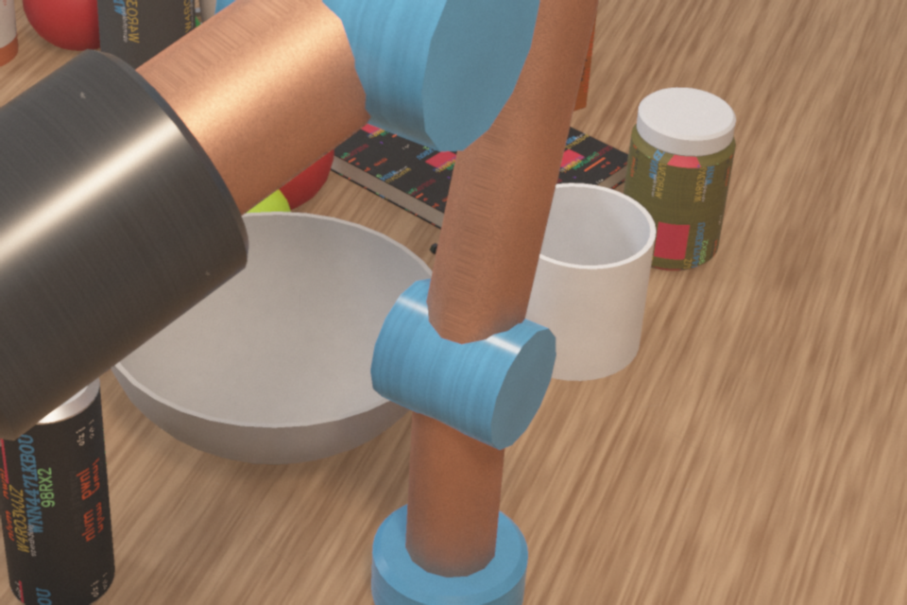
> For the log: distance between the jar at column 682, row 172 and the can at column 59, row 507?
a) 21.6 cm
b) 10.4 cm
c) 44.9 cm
c
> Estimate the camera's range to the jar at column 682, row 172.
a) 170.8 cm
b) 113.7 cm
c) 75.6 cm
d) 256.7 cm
b
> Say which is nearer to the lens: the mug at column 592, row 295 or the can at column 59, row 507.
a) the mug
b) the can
b
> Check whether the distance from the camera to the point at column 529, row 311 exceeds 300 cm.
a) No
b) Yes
a
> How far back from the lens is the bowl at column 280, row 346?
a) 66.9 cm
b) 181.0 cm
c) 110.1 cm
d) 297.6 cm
c
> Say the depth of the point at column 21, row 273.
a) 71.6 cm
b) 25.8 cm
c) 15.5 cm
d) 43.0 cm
d
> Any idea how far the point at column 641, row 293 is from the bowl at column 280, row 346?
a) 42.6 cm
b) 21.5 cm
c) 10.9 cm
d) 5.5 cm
b
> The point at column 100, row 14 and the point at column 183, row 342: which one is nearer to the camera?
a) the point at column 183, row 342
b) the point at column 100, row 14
a
